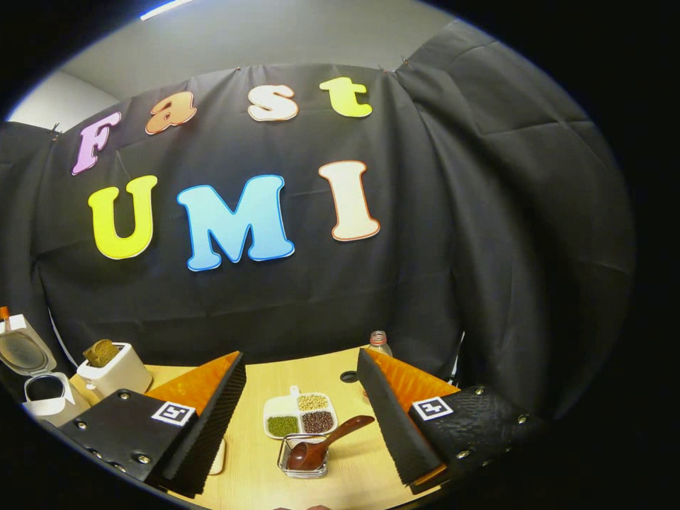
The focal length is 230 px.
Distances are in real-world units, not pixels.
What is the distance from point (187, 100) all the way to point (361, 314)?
115.9 cm

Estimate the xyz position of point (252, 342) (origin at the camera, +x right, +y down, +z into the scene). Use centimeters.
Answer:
(-28.9, 34.4, 69.0)

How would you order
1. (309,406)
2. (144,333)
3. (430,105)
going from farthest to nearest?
(430,105) → (144,333) → (309,406)

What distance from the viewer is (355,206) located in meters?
0.75

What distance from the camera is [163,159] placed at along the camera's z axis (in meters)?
0.55

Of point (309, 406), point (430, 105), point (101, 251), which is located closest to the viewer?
point (309, 406)

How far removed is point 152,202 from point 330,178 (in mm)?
616

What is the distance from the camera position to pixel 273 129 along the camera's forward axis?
0.67 meters

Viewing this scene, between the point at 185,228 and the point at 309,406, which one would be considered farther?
the point at 185,228

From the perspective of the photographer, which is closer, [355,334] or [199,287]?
[199,287]

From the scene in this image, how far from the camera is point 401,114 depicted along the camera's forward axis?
2.497 feet

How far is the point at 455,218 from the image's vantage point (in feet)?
2.39

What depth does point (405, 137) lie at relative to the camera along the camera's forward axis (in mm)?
762

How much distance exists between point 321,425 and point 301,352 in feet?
1.34

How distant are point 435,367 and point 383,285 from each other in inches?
17.43

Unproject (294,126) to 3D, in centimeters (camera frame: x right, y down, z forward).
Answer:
(-13.9, -52.4, 68.9)

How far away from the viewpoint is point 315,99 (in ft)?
2.31

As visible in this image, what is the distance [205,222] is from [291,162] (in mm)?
362

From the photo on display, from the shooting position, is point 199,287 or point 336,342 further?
point 336,342

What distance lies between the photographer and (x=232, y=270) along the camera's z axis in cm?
66.4

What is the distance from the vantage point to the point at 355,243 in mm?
754

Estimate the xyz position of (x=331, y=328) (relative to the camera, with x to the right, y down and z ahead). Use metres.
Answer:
(-0.023, 0.285, 0.751)

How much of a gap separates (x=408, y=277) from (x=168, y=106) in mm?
1195
